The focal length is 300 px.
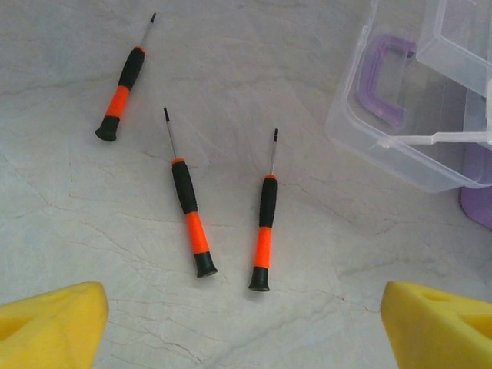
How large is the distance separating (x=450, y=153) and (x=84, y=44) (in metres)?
0.391

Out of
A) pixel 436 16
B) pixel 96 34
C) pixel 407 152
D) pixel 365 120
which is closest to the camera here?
pixel 436 16

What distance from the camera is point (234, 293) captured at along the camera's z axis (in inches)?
9.00

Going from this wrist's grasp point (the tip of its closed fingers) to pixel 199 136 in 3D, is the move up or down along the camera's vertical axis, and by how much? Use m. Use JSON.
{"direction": "up", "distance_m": 0.078}

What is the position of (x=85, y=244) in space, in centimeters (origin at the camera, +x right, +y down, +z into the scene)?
(-11.2, 4.2, 21.5)

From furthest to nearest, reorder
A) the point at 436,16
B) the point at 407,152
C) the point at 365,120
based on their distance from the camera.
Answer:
the point at 365,120
the point at 407,152
the point at 436,16

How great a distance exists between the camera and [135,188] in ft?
0.779

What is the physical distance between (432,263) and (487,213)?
7.7 cm

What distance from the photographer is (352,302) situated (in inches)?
9.80

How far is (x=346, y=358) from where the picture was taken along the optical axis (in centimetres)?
23.3

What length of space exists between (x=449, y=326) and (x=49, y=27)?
0.343 m

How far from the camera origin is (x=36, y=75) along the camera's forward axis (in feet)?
0.816

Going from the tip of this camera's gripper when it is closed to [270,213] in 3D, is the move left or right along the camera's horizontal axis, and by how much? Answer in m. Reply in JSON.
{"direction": "right", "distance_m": 0.023}

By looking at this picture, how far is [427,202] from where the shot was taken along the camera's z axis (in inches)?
11.96

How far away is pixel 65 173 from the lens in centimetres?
22.8

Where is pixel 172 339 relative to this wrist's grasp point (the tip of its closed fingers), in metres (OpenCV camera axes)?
(-0.049, 0.072, 0.115)

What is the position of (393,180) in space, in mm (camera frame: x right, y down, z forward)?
(153, -5, 303)

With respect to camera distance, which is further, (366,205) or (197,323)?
(366,205)

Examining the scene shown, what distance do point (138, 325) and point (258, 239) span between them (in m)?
0.106

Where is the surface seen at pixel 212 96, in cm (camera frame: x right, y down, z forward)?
(-2.7, -8.4, 28.4)

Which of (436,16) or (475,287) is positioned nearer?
(436,16)

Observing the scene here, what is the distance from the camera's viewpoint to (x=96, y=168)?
0.235m

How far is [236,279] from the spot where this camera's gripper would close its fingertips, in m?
0.145

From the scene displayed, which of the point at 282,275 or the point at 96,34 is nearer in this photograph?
the point at 282,275

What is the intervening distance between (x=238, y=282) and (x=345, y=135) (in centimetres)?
15.9

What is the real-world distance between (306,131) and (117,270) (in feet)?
0.678

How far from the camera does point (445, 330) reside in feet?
0.217
